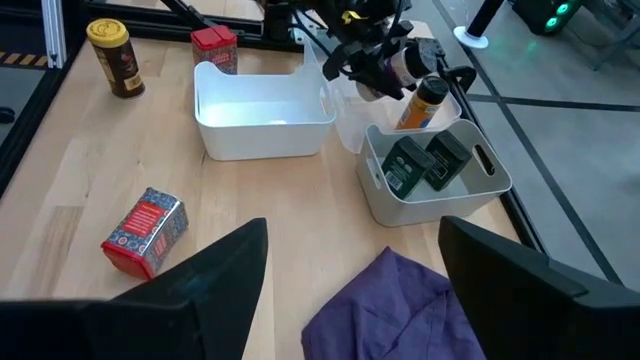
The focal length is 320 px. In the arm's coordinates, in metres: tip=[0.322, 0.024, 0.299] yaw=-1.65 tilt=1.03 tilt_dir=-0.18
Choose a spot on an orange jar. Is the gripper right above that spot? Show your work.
Orange jar: at (423, 104)
Spot straight below the gripper: below the image
Offset right in the image ~ 0.186 m
Offset up in the image ~ 0.348 m
Image right, in the arm's axes = (cos(yaw), sin(yaw)) = (cos(-1.65), sin(-1.65)) = (-0.079, -0.997)
Image up, in the arm's axes = (-sin(yaw), cos(yaw)) = (0.997, -0.079)
Move = offset right * image right + offset up * image up = 0.186 * (-0.079, -0.997) + 0.348 * (0.997, -0.079) = (0.332, -0.213) m
Target = tip + move = (0.322, 0.024) + (0.332, -0.213) = (0.654, -0.189) m
Length of the move = sqrt(0.332**2 + (-0.213)**2) = 0.394 m
Lined up (within 0.02 m)? 0.394 >= 0.02, so no
